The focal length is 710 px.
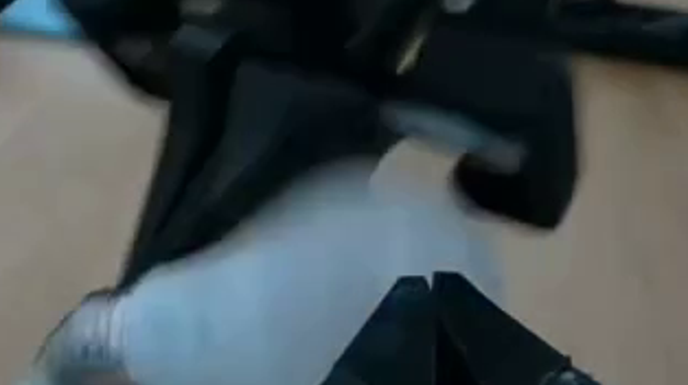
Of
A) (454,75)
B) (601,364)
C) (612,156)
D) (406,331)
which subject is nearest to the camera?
(406,331)

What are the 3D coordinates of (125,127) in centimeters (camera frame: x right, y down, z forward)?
(-12.0, -3.6, 39.5)

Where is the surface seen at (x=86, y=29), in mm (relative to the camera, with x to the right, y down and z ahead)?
(-88, -56, 246)

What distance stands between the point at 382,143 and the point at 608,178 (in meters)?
0.237

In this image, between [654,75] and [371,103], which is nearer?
[371,103]

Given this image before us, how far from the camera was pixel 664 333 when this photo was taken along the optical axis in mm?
312

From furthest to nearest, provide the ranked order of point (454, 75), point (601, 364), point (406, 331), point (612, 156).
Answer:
point (612, 156)
point (601, 364)
point (454, 75)
point (406, 331)

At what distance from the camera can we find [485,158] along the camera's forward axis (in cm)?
19.1

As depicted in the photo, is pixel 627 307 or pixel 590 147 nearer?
pixel 627 307

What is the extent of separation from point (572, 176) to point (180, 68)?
0.117m

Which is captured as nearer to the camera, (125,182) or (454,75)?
(454,75)

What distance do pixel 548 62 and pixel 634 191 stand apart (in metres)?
0.254

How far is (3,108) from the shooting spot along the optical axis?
1.308 feet

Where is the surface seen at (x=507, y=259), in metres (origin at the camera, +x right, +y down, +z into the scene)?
(0.079, 0.032, 0.341)

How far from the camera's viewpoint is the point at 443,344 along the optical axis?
3.25 inches

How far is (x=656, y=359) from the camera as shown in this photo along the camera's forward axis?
0.985 ft

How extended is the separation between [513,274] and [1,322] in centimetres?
22.2

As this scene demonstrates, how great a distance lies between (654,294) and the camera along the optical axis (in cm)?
33.2

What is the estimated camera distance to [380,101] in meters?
0.202

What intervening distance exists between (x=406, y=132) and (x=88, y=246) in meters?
0.181

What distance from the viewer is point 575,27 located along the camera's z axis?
0.518 meters

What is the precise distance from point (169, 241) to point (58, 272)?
0.140 metres

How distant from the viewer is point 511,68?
0.562 feet
